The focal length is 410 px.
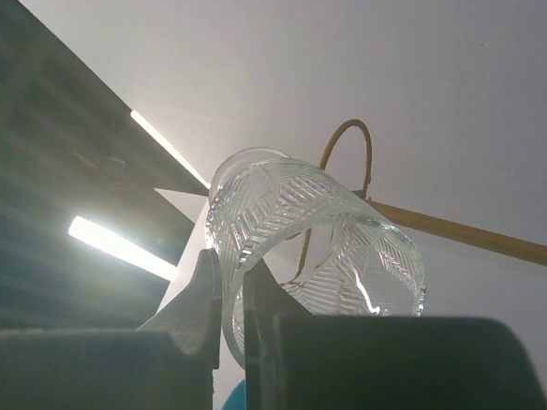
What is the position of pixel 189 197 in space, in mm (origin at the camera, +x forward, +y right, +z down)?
(1373, -289, -24)

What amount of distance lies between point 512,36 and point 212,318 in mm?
374

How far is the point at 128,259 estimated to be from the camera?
256.7cm

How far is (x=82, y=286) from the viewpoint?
2405 mm

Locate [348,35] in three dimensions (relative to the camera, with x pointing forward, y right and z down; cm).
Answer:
(42.3, 7.6, -17.4)

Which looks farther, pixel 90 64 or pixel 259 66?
pixel 90 64

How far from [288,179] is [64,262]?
2.448m

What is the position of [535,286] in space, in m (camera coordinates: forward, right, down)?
(0.830, 0.513, 0.161)

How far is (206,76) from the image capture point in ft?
2.054

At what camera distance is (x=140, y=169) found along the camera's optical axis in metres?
2.620

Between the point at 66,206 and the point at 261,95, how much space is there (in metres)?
1.960

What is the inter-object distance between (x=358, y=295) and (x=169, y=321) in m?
0.102

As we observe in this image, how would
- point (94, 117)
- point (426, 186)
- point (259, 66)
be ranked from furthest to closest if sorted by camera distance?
1. point (94, 117)
2. point (426, 186)
3. point (259, 66)

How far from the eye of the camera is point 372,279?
6.42 inches

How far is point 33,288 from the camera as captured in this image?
2.116 m

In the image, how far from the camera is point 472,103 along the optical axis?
0.440 metres

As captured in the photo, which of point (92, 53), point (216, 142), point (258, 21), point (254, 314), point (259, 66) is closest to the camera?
point (254, 314)

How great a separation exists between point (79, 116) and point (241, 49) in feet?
6.379

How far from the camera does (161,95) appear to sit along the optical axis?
0.770 m

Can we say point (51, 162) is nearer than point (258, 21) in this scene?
No

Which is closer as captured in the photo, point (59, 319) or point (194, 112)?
point (194, 112)

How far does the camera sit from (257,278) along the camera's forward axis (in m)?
0.112

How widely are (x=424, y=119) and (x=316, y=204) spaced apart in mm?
412
